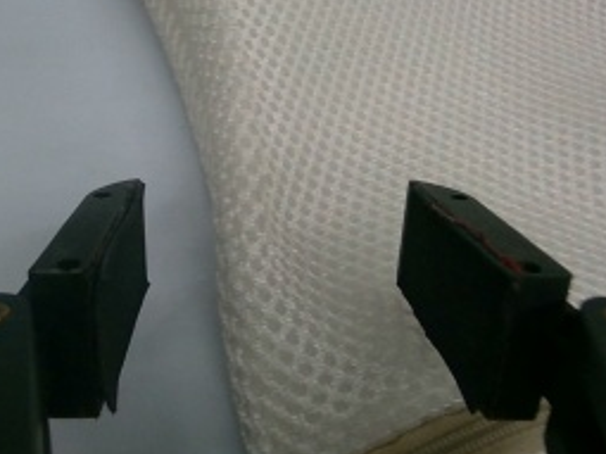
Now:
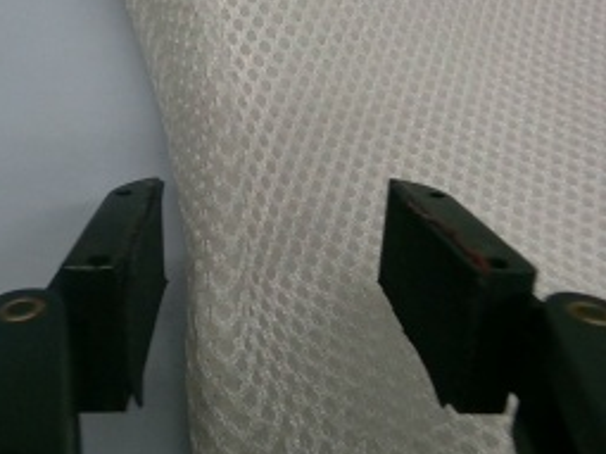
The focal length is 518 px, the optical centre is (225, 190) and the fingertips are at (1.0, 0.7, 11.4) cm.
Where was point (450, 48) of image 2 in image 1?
[439, 40]
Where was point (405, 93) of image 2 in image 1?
[405, 87]
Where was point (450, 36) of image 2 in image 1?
[436, 28]
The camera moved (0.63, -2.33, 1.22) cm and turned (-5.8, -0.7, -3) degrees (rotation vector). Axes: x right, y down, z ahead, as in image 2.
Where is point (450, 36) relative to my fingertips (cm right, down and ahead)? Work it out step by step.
Same point in image 1: (436, 28)
Lens distortion: small
Corrected for the turn = (436, 28) rotated by (5.8, 0.7, 3) degrees = (461, -21)
Disparity in y = -21 - 36 = -57 px
Pixels from centre = -21 - 190 = -211 px
Depth = (focal length × move down - pixels from centre × move ahead) / disparity = (518 × (-2.33) - (-211) × 1.22) / (-57) = (-1206.94 - (-257.42)) / (-57) = -949.52 / (-57) = 16.7 cm
Right of the camera = (x - centre x) × depth / focal length = (450 - 225) × 16.7 / 518 = 7.3 cm
Down from the camera = (y - centre y) × depth / focal length = (36 - 190) × 16.7 / 518 = -5.0 cm
Offset = (right, down, depth) - fingertips = (7.3, -5.0, 16.7) - (1.0, 0.7, 11.4) = (6.3, -5.7, 5.3) cm
Between the fingers? no
